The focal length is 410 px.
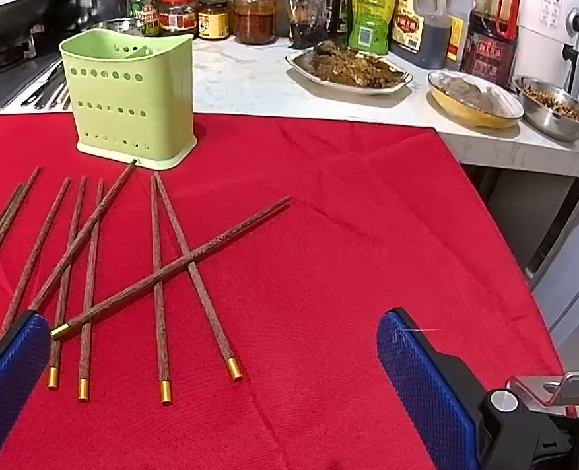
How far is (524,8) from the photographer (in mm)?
626

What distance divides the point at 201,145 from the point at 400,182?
0.240m

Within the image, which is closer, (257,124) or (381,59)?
(257,124)

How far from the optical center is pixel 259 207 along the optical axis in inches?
15.79

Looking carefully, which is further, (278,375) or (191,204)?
(191,204)

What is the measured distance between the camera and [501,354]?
30.1 centimetres

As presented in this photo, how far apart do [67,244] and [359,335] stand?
0.858 feet

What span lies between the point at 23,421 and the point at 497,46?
2.938 feet

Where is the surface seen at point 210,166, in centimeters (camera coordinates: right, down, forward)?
(-8.8, -7.6, 44.5)

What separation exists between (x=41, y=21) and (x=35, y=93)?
20.9 centimetres

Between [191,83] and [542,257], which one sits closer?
[191,83]

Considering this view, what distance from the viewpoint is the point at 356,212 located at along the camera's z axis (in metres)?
0.413

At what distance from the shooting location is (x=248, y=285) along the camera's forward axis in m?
0.329

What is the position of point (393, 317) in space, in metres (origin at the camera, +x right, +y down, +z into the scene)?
(0.030, 0.023, 0.111)

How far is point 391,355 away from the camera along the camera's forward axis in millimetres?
110

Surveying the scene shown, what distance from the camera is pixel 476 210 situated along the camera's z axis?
43.7 cm

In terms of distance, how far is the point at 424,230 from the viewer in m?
0.404

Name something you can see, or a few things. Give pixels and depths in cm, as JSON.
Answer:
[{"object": "green holder", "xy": [133, 100], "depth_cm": 37.9}]
